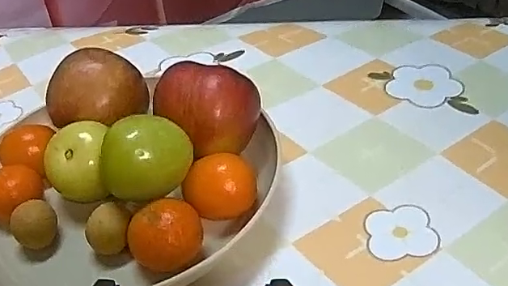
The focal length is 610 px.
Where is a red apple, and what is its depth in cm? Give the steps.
Pixel: (212, 101)
Edge pixels: (173, 64), (246, 143)
Apparent span = sqrt((246 - 173)^2 + (143 - 64)^2) = 108 px
Actual span ≈ 6.2 cm
Depth = focal length * actual span / apparent span = 610 * 6.2 / 108 = 35.0 cm
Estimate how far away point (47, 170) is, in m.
0.34
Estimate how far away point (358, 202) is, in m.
0.32
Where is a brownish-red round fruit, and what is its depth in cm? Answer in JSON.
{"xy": [95, 83], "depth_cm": 36.5}
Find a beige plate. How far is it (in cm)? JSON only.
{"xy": [50, 280], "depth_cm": 31.5}
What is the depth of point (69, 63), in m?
0.38
